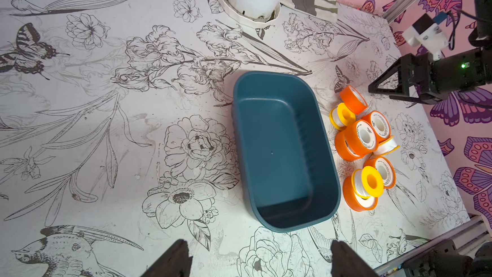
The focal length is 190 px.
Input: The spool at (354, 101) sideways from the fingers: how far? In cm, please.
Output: right 21.5 centimetres
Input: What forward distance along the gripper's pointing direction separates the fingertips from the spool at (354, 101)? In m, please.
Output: 0.373 metres
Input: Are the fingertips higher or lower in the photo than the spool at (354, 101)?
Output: lower
